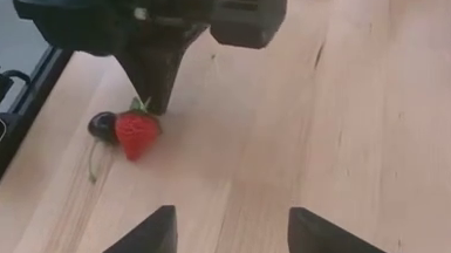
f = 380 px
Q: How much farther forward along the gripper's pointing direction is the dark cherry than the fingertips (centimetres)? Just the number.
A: 18.7
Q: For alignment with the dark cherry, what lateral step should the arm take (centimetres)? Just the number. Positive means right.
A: -8.6
